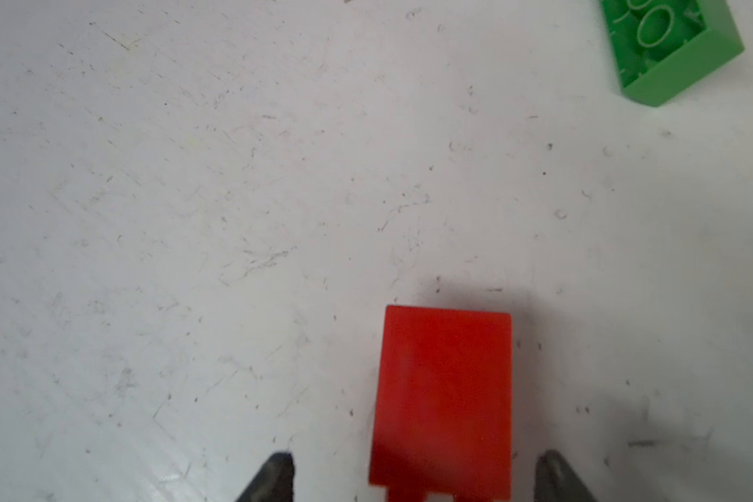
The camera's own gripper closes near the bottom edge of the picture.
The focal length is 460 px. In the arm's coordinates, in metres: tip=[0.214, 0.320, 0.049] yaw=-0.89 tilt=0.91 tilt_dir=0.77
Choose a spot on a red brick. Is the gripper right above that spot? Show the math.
Red brick: at (440, 398)
Going straight down, the gripper lands at: (421, 474)
Offset right in the picture ≈ 0.005 m
Offset up in the picture ≈ 0.014 m
Picture right, in the arm's axes = (cos(yaw), sin(yaw)) = (cos(-0.89), sin(-0.89)) = (0.629, -0.777)
Picture up, in the arm's axes = (-sin(yaw), cos(yaw)) = (0.777, 0.629)
Move = offset right × picture right + offset up × picture up = 0.005 × (0.629, -0.777) + 0.014 × (0.777, 0.629) = (0.014, 0.005) m
New position = tip + move = (0.214, 0.320) + (0.014, 0.005) = (0.228, 0.325) m
Distance to move = √(0.014² + 0.005²) = 0.015 m
Lined up (within 0.02 m)? 0.015 < 0.02, so yes
